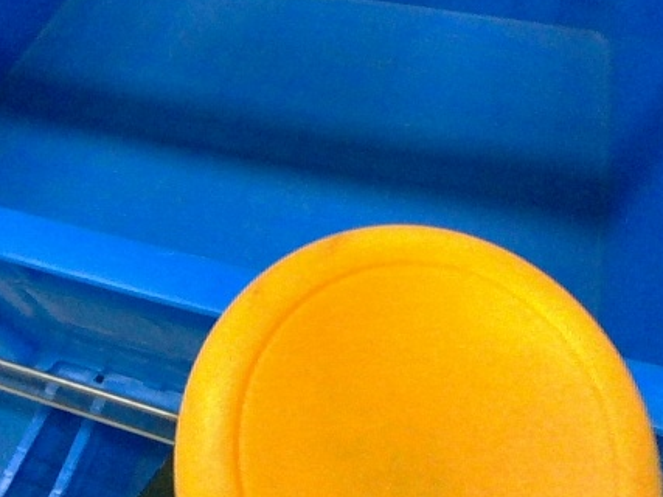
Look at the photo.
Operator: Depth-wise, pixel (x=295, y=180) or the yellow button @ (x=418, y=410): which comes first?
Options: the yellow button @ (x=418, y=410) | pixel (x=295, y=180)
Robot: the yellow button @ (x=418, y=410)
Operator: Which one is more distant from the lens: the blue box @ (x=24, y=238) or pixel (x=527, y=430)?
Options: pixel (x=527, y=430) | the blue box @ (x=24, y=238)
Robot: the blue box @ (x=24, y=238)
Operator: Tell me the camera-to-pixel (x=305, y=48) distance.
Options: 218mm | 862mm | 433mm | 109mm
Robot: 433mm
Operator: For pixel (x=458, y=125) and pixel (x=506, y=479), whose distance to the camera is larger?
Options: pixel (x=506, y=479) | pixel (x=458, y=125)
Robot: pixel (x=458, y=125)
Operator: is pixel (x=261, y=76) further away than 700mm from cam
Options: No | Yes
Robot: No
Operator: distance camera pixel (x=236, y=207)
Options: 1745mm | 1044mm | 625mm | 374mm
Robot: 374mm
